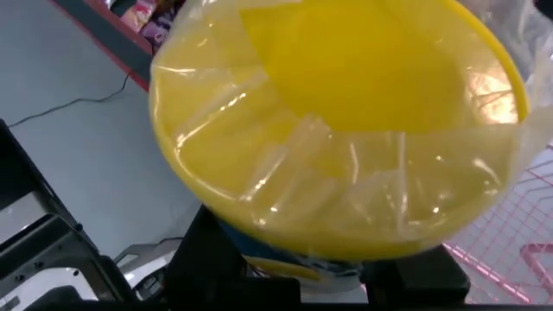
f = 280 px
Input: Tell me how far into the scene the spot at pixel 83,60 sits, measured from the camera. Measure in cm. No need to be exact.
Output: 158 cm.
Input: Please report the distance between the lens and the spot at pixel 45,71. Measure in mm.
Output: 1583 mm.
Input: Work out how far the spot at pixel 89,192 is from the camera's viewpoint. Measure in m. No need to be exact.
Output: 1.32 m.
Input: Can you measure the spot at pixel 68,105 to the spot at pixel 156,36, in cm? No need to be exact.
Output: 92 cm.
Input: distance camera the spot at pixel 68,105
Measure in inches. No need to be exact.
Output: 60 in.
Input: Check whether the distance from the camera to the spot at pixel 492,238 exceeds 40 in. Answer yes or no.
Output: No.
